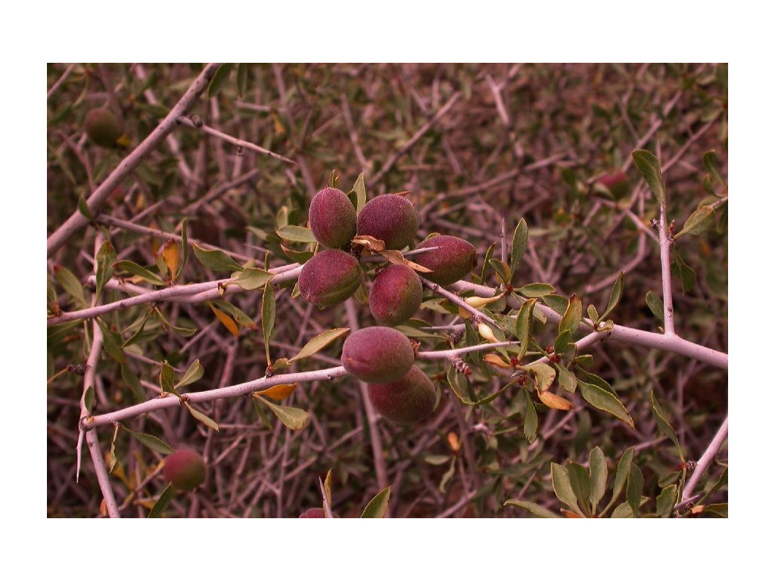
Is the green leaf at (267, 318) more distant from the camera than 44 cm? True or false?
False
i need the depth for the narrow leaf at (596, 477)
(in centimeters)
20.7 cm
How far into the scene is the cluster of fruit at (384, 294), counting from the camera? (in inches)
7.3 in
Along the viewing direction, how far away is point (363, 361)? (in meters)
0.181 m
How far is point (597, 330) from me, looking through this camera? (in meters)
0.198 m
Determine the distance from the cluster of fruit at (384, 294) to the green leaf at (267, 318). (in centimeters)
3.2 cm
